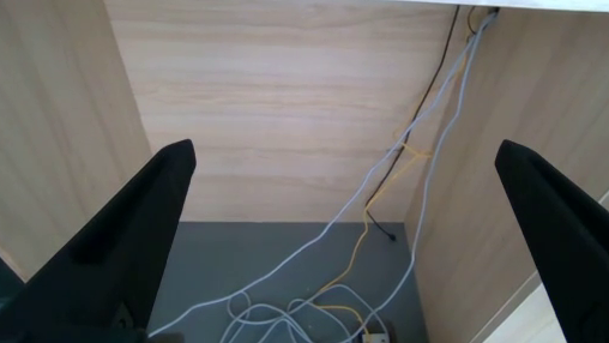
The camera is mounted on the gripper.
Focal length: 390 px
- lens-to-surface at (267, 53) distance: 87 centimetres.
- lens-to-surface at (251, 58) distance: 87 centimetres.
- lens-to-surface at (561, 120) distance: 57 centimetres.
